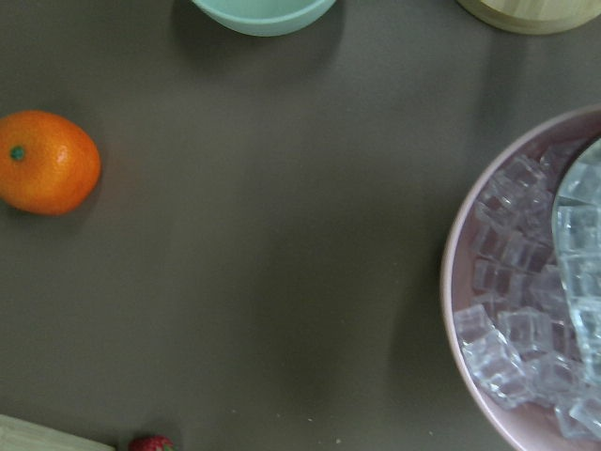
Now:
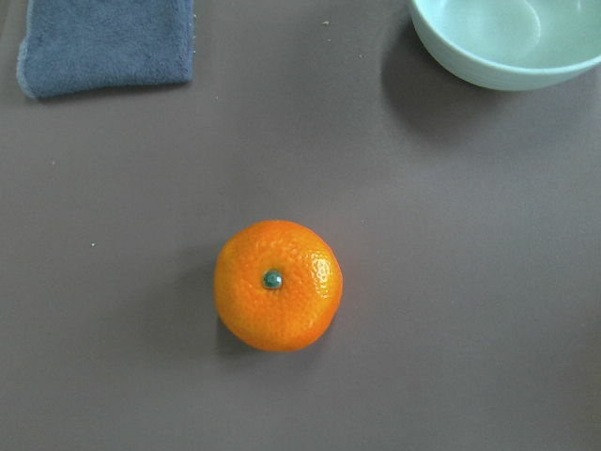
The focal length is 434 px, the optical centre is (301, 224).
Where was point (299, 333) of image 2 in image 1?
[33, 195]
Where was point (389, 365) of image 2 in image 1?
[130, 238]
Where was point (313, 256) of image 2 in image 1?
[52, 139]
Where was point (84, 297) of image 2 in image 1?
out of view
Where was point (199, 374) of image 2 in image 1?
out of view
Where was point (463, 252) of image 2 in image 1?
[203, 162]
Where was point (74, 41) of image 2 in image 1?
out of view
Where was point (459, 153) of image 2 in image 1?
[218, 83]
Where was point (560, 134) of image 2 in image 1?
[298, 79]
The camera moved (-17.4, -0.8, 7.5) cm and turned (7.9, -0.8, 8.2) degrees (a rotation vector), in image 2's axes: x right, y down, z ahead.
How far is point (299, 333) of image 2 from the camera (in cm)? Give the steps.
Same point in image 1: (33, 195)
Lens distortion: small
With the camera's turn undone = (33, 195) rotated by (-7.9, 0.8, -8.2) degrees = (43, 293)
Shift in x = 43 − 299 = -256 px
Pixels from centre = 43 − 301 = -258 px
Depth = (focal length × move right − pixels from centre × move ahead) ÷ shift = (434 × (-17.4) − (-258) × 7.5) ÷ (-256) = (-7551.6 − (-1935)) ÷ (-256) = -5616.6 ÷ (-256) = 21.9 cm
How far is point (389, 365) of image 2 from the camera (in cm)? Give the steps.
Same point in image 1: (130, 238)
Lens distortion: small
With the camera's turn undone = (130, 238) rotated by (-7.9, 0.8, -8.2) degrees = (142, 322)
Shift in x = 142 − 389 = -247 px
Pixels from centre = 142 − 301 = -159 px
Depth = (focal length × move right − pixels from centre × move ahead) ÷ shift = (434 × (-17.4) − (-159) × 7.5) ÷ (-247) = (-7551.6 − (-1192.5)) ÷ (-247) = -6359.1 ÷ (-247) = 25.7 cm
